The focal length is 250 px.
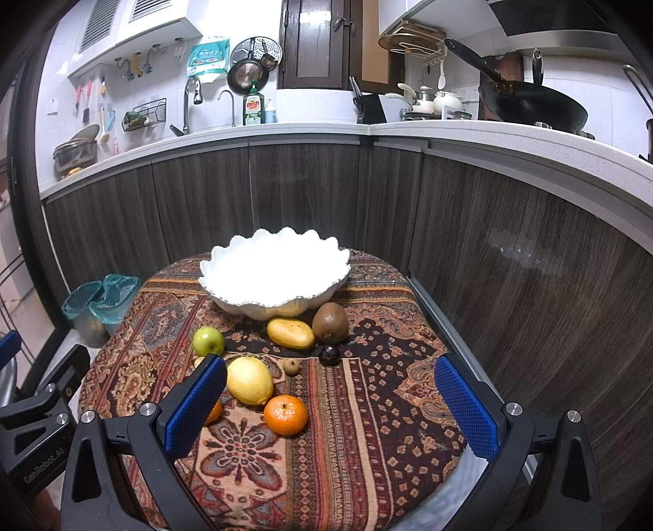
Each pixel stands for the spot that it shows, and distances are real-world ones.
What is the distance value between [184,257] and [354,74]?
139.0cm

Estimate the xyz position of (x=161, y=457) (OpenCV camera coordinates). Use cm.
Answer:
(-4.4, 4.6, 4.2)

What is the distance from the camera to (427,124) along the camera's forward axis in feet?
1.403

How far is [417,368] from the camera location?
0.326 meters

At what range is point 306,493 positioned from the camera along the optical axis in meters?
0.182

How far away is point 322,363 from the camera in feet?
1.102

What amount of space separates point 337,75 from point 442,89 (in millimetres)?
608

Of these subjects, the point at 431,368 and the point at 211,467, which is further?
the point at 431,368

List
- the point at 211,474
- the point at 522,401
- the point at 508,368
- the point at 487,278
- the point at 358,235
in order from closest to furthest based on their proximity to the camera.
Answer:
the point at 211,474 → the point at 522,401 → the point at 508,368 → the point at 487,278 → the point at 358,235

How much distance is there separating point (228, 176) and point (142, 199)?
394 mm

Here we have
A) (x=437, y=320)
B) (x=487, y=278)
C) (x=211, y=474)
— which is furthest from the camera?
(x=437, y=320)

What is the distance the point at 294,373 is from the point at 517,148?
428 mm

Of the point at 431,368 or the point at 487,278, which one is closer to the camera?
the point at 431,368

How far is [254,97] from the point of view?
100.2 cm

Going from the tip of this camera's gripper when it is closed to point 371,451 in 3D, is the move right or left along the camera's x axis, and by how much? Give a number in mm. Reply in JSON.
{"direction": "right", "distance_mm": 43}

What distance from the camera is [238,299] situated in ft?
1.467

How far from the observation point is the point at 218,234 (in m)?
0.921

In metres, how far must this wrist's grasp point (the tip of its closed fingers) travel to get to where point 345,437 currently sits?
0.179

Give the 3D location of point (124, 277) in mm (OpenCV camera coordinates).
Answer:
(-992, -15, 912)

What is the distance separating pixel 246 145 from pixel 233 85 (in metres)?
0.672

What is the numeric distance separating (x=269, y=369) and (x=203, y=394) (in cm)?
25.7

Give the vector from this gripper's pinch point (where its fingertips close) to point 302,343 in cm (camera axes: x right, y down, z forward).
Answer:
(-4.0, 5.0, 21.2)

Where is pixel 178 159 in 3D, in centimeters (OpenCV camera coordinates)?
(-56.7, -44.9, 73.2)

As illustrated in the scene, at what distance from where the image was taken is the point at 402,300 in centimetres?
46.6

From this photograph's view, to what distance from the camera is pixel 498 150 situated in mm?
279

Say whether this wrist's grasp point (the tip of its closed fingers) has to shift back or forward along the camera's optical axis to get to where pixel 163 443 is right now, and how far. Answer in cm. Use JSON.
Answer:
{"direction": "back", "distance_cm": 7.9}

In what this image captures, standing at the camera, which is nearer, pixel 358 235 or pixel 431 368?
pixel 431 368
